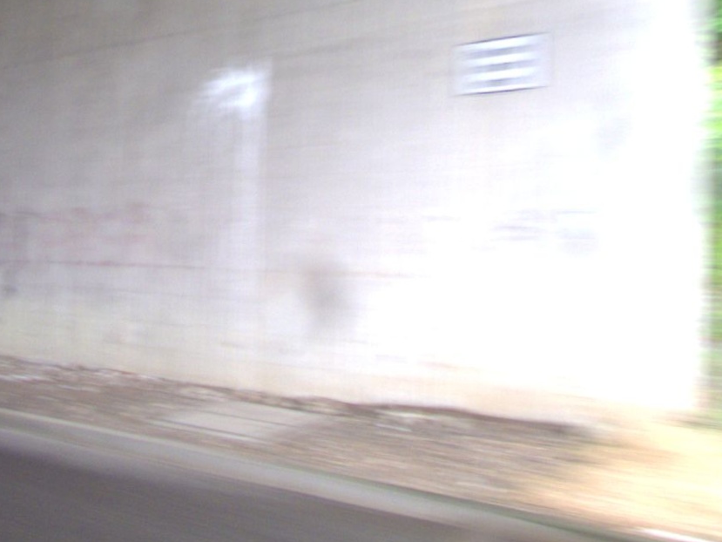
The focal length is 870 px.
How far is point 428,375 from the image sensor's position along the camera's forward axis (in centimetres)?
761

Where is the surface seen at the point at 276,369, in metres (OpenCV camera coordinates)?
(-0.82, 0.91, 8.32)

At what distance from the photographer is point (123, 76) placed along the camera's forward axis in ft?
30.4

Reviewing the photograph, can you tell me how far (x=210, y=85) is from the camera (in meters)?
8.70

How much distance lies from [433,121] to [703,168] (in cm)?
199

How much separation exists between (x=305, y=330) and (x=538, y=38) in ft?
10.2

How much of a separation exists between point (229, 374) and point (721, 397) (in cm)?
411

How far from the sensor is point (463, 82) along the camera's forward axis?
7.35 m

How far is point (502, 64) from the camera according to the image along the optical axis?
288 inches

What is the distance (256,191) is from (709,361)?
396 cm

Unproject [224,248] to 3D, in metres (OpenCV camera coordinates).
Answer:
(-1.36, -0.21, 8.61)

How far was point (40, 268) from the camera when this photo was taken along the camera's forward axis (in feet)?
32.6

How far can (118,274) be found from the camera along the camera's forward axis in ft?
30.5

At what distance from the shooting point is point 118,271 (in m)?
9.31

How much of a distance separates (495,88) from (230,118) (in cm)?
267

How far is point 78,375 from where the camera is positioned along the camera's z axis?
919cm

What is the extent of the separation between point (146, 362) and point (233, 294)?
4.46ft

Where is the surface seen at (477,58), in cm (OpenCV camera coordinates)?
(91, -168, 742)
